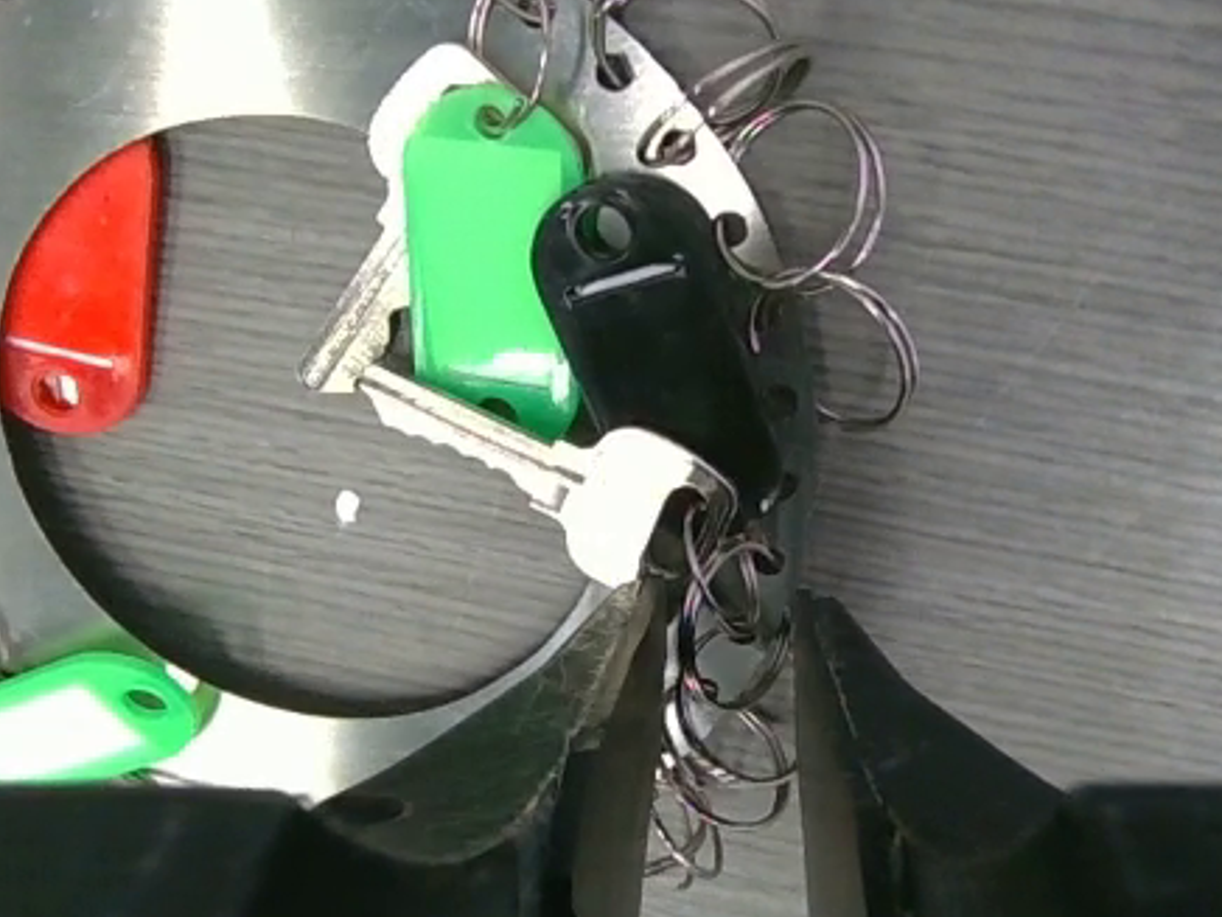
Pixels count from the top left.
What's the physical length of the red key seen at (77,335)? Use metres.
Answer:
It's about 0.038 metres long.
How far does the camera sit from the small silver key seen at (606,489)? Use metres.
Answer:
Approximately 0.142 metres.
